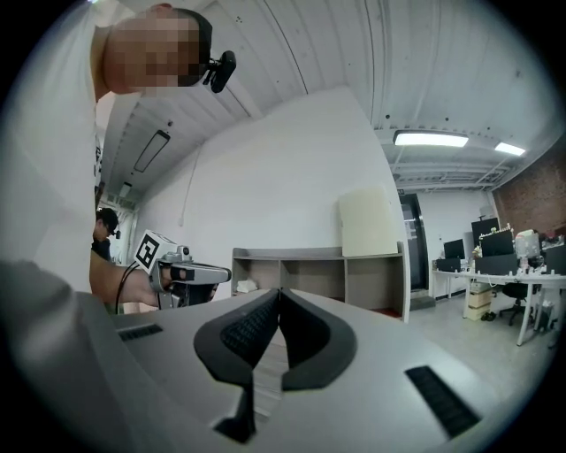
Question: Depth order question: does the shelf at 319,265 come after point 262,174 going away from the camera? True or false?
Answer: False.

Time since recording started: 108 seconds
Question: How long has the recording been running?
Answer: 108 seconds

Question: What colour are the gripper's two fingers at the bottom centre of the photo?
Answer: The gripper's fingers are black.

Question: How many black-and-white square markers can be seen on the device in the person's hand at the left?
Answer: One

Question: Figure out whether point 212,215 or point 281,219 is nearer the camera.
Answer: Point 281,219.

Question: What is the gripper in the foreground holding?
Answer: Nothing

